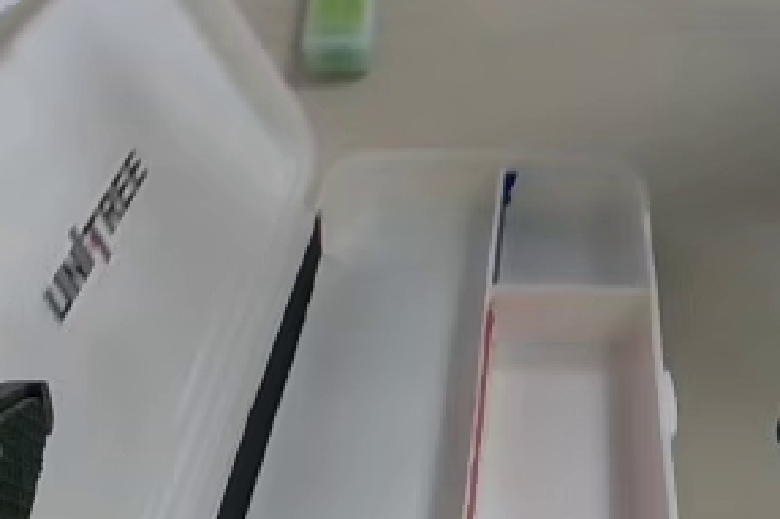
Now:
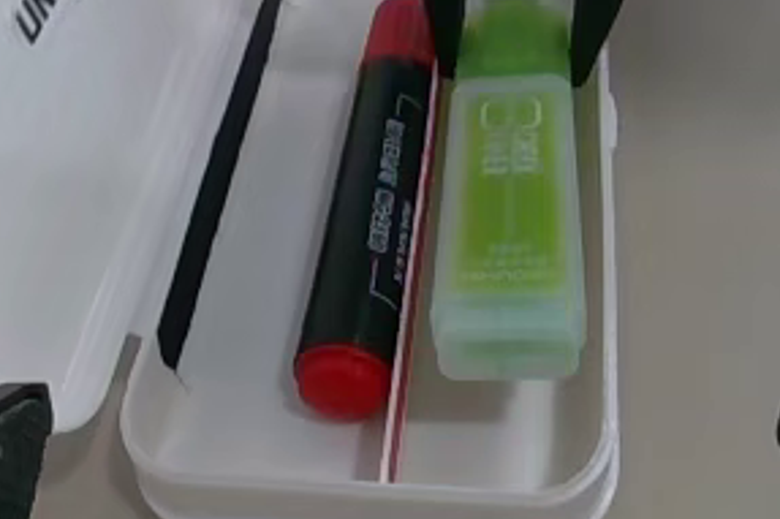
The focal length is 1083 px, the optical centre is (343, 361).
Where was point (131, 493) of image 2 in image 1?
out of view
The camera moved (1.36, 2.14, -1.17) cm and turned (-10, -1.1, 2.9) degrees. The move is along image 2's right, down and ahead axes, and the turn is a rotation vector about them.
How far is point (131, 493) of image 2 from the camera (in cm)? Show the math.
Match in image 1: out of view, so can't triangulate
Depth ≈ 20.7 cm
